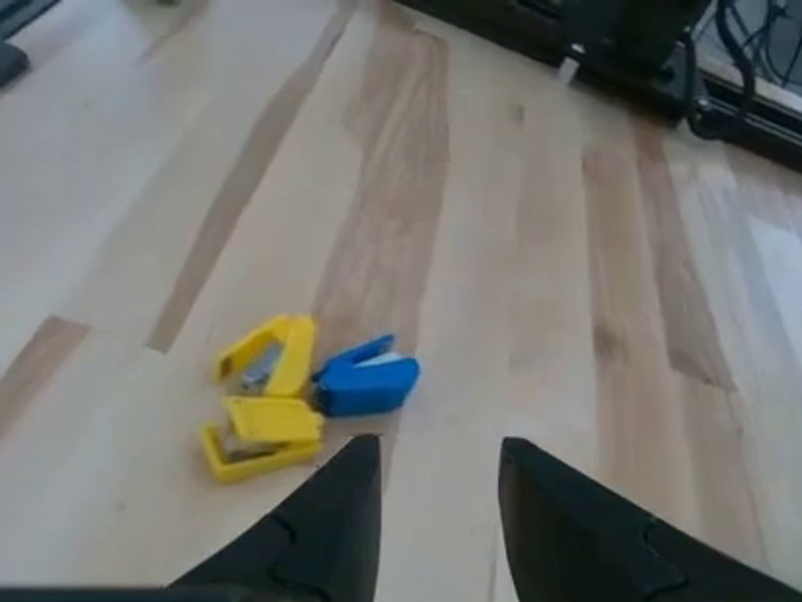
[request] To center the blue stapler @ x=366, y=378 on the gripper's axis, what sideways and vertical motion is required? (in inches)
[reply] The sideways and vertical offset from the gripper's axis to the blue stapler @ x=366, y=378 is 0.7 in left and 1.3 in down.
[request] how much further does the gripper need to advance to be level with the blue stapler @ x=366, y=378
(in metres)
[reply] The axial distance from the jaws to the blue stapler @ x=366, y=378 is 0.117 m.
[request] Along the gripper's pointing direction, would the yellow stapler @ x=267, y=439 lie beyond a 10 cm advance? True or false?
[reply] False
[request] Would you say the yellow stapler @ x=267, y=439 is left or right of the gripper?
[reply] To grasp the yellow stapler @ x=267, y=439, the jaws have to slide left.
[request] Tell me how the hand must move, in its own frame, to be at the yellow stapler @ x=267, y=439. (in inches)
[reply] The fingertips will meet the yellow stapler @ x=267, y=439 after a gripper-frame move of 1.9 in left, 1.6 in down and 3.4 in forward.
